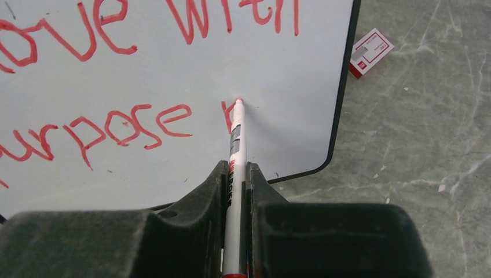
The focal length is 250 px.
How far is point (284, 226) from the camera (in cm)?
3.3
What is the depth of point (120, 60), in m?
0.154
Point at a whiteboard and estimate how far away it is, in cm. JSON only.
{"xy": [127, 72], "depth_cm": 16.0}
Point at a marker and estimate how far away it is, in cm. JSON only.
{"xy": [235, 219], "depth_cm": 10.8}
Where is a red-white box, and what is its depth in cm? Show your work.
Location: (374, 46)
Opposite edges: (357, 42), (376, 63)
Apparent span = √((376 - 357)² + (63 - 42)²) = 28 px
True span ≈ 3.6 cm
Distance = focal length · true span / apparent span = 250 · 3.6 / 28 = 32.1 cm
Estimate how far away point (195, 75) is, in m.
0.170
